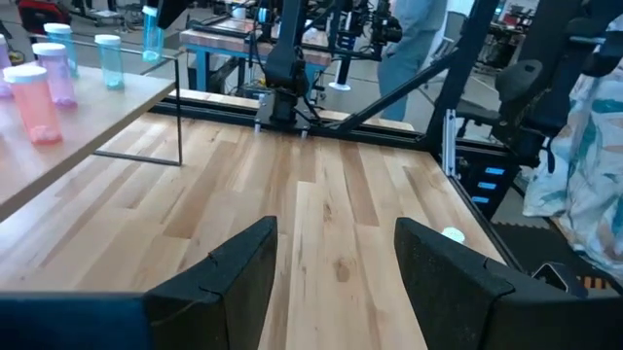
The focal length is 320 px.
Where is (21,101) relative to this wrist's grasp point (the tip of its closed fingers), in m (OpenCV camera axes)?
(-0.252, -0.082, 0.150)

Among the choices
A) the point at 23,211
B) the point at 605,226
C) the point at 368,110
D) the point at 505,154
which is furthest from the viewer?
the point at 605,226

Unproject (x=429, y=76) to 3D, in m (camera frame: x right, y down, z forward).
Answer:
(0.249, -0.217, 0.672)

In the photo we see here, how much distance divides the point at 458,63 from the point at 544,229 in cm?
198.7

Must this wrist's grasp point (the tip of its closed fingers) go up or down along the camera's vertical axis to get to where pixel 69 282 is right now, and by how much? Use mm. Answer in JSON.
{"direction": "down", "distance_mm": 93}

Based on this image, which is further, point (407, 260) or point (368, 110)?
point (368, 110)

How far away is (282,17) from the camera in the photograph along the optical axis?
2.044ft

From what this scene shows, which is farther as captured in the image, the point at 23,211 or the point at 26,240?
the point at 23,211

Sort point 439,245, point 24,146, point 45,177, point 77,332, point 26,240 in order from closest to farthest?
point 77,332, point 439,245, point 45,177, point 24,146, point 26,240

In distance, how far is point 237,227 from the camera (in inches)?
17.41

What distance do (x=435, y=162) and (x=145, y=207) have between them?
597 millimetres

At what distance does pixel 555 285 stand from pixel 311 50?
4.881 feet

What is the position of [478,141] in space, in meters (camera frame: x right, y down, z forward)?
(0.429, -0.094, 0.814)

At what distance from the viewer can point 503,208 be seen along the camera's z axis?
225.4 centimetres

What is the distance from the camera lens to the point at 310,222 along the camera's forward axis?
0.477 meters

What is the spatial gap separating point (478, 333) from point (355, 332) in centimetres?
30.3

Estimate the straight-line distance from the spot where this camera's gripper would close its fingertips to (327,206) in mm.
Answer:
409

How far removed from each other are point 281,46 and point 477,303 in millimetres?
666

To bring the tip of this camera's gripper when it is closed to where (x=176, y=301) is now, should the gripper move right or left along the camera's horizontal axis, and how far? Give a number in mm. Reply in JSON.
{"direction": "left", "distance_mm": 27}

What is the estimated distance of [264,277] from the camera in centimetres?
8.4

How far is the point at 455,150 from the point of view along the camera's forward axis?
0.700 meters

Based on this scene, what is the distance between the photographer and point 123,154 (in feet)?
1.822

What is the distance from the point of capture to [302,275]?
1.279ft

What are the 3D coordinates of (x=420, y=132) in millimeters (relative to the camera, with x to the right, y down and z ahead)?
(271, -115, 800)

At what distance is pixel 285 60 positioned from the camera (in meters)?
0.660

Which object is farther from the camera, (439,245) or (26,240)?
(26,240)

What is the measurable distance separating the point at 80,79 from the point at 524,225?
2.459 m
